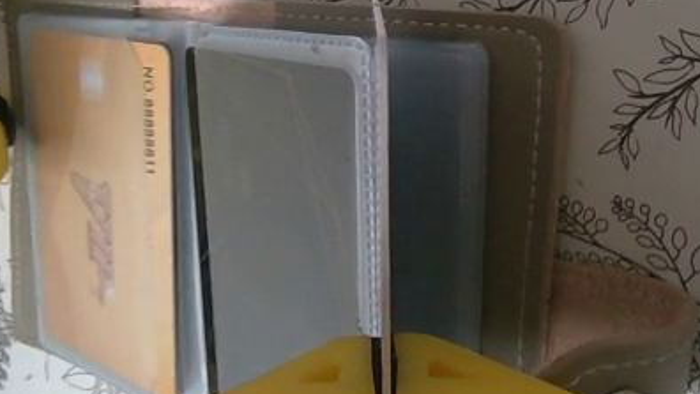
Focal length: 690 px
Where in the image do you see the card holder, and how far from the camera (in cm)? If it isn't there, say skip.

[511, 161], 11.5 centimetres

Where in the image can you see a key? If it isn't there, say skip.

skip

